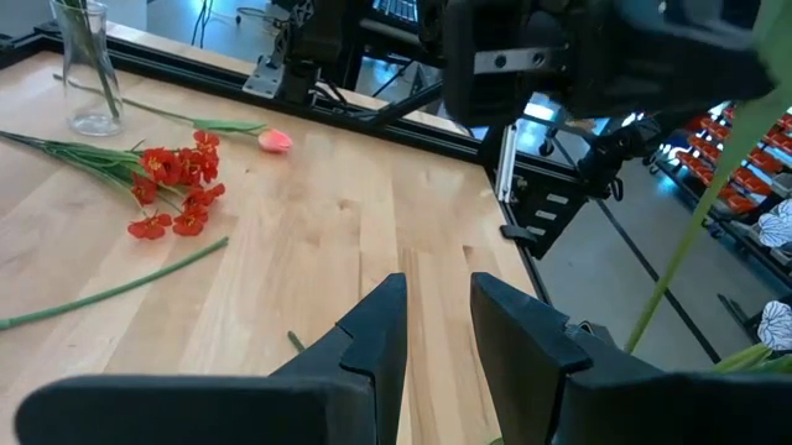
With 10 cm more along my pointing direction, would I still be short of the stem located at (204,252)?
Yes

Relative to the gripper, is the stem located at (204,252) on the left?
Yes

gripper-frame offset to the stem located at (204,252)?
Left 20.6 cm, down 10.6 cm, forward 27.1 cm

